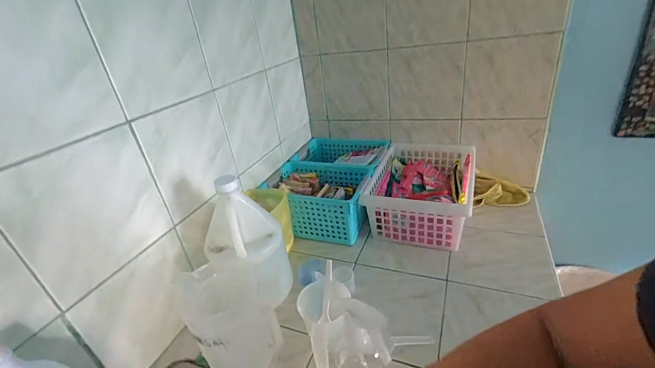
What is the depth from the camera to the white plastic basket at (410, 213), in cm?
84.1
